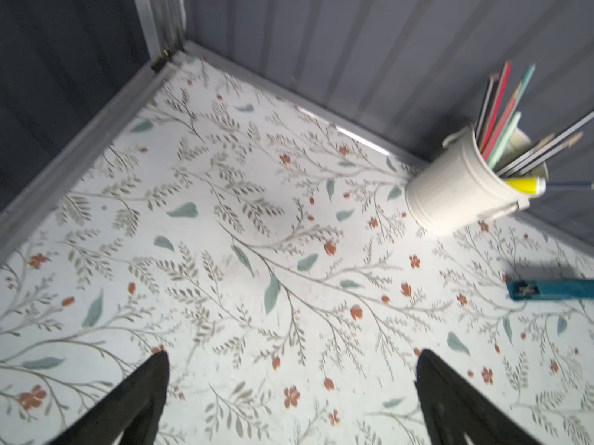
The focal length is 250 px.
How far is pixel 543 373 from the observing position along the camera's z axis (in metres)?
0.317

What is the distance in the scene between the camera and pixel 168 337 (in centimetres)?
23.1

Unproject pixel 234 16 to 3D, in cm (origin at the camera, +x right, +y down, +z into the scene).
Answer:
(-8.8, -27.1, 35.0)

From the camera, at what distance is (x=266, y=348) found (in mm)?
249

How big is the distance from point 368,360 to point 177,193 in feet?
0.897

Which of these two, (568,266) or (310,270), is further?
(568,266)

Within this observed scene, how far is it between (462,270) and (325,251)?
195 mm

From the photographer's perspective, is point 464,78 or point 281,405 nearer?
point 281,405

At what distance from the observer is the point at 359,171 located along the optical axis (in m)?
0.364

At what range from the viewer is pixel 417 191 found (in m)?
0.345

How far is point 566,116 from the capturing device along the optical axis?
317 millimetres

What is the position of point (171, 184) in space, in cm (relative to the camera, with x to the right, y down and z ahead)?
(-14.6, -4.1, 28.7)

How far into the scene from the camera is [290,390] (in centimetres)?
24.1

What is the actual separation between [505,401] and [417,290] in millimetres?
146

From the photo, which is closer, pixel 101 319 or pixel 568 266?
pixel 101 319

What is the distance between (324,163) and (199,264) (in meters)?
0.207

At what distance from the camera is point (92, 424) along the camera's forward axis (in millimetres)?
61

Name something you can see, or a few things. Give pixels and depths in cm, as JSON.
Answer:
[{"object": "white pencil cup", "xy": [463, 193], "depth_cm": 28.7}]
